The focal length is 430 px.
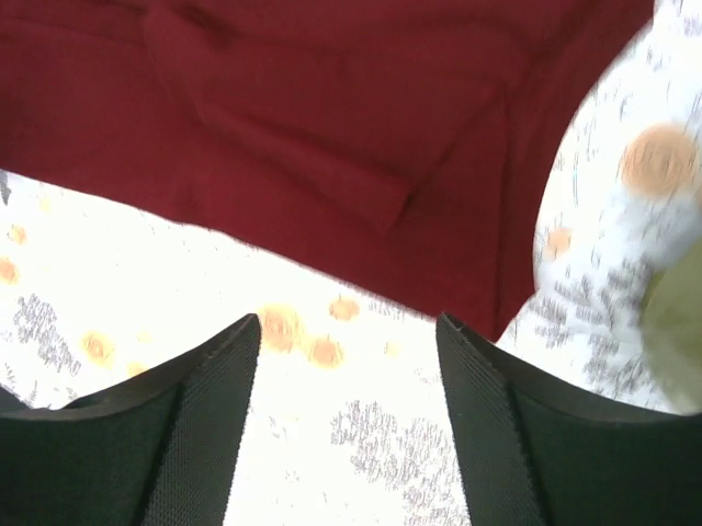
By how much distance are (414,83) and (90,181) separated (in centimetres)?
24.8

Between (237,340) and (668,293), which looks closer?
(237,340)

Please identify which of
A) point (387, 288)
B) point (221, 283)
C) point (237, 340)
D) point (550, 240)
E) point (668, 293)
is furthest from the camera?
point (221, 283)

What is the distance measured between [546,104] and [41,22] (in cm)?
34.4

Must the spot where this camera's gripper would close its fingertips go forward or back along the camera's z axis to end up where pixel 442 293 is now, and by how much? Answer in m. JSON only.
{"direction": "forward", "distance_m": 0.137}

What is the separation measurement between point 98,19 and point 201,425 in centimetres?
31.3

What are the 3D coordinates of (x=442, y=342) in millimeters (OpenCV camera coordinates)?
(31, 25, 145)

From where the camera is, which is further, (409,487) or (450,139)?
(409,487)

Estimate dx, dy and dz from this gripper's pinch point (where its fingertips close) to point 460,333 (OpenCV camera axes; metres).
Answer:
(0.032, 0.000, -0.027)

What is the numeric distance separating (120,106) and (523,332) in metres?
0.317

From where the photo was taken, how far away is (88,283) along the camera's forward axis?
1.161ft

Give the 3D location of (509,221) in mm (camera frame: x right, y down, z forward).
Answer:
(98, -28, 266)

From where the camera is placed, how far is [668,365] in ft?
0.752

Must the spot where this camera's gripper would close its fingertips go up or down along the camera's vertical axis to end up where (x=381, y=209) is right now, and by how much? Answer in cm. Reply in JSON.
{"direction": "up", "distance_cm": 5.7}

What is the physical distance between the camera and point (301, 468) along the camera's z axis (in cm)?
35.3

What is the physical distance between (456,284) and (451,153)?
0.083 metres

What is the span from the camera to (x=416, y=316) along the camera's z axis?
29.6 centimetres

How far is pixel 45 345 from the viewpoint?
38.3 centimetres

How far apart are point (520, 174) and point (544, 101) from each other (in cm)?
4.3

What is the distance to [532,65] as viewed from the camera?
241 millimetres

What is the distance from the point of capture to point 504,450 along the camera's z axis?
3.34 inches

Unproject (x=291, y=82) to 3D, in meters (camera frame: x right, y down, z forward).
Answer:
(-0.038, -0.116, 0.269)

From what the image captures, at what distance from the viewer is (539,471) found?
0.226ft

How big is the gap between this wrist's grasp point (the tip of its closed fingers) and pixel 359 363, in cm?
17.4

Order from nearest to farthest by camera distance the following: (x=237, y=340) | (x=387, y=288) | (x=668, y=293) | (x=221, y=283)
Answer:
(x=237, y=340) → (x=668, y=293) → (x=387, y=288) → (x=221, y=283)

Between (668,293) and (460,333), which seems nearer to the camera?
(460,333)

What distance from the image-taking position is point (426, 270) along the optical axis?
285 millimetres
